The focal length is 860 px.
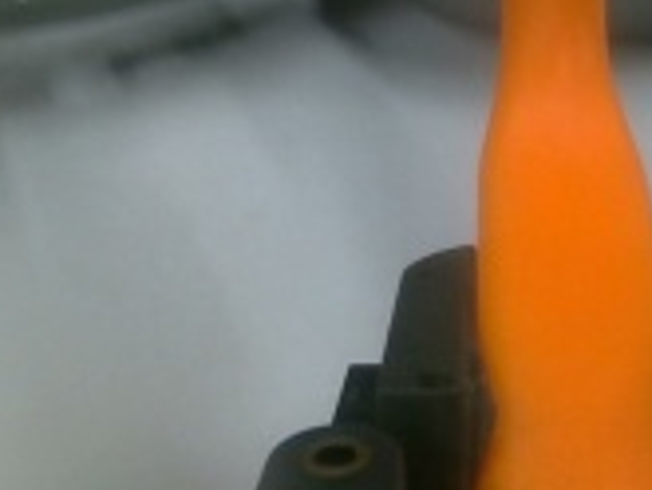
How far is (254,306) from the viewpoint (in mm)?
204

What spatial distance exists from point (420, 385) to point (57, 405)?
139 mm

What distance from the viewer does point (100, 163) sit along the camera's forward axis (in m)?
0.253

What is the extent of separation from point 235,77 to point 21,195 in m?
0.069

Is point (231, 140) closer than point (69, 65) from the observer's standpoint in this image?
Yes

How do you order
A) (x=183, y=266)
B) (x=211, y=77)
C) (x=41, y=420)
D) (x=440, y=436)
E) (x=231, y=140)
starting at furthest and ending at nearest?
1. (x=211, y=77)
2. (x=231, y=140)
3. (x=183, y=266)
4. (x=41, y=420)
5. (x=440, y=436)

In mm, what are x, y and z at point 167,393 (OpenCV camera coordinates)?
(-33, 32, 193)

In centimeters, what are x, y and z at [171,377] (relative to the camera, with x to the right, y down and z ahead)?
(-3.3, 2.9, 19.6)

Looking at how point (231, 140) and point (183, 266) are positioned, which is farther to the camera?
point (231, 140)

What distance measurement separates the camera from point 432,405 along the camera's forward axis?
0.075 meters

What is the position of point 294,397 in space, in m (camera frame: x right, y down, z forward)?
(-0.006, 0.032, 0.184)

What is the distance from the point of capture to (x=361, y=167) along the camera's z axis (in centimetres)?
22.9

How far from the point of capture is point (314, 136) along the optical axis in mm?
243

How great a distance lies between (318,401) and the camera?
18.2cm

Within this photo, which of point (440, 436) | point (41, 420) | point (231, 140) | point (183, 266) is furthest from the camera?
point (231, 140)

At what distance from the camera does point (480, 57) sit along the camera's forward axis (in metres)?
0.251

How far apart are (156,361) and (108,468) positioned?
0.026 meters

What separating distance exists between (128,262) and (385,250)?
2.53 inches

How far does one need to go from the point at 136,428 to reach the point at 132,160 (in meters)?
0.089

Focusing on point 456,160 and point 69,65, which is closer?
point 456,160

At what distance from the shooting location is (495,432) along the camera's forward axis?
7.9cm

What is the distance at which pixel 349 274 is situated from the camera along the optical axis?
0.205m

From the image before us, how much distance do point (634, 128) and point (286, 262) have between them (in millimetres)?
97
